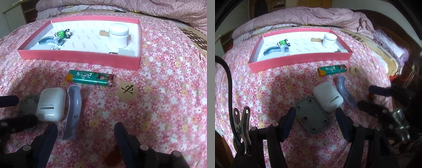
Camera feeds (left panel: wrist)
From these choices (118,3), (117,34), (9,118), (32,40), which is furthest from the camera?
(118,3)

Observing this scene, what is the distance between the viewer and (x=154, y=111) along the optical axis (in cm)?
15.8

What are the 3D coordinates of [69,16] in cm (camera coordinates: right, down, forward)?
(-9.9, -21.4, 31.7)

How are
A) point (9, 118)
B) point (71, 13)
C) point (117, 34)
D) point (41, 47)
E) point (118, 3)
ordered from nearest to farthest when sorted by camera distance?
point (9, 118) < point (117, 34) < point (41, 47) < point (118, 3) < point (71, 13)

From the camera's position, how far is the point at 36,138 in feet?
0.240

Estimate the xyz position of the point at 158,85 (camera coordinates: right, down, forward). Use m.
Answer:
(0.093, 0.000, 0.184)

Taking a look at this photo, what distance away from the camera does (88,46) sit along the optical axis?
25.2 centimetres

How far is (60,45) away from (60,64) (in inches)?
2.72

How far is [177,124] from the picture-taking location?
0.470ft

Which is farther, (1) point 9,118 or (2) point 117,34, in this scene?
(2) point 117,34

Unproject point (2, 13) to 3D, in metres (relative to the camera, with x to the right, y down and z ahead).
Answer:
(-1.319, -1.046, 0.939)

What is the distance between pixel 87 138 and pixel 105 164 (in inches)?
1.68

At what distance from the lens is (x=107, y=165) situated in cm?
11.8

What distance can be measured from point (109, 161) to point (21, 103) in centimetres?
17.6

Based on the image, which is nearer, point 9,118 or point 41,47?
point 9,118

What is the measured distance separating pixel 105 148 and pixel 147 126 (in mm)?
63

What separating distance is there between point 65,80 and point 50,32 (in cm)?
21.8

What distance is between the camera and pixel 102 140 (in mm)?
140

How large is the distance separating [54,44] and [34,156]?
274 mm

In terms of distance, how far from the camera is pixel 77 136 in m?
0.143

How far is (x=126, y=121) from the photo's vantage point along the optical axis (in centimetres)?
15.3

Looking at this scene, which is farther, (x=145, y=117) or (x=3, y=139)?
(x=145, y=117)

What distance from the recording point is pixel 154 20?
0.457 m
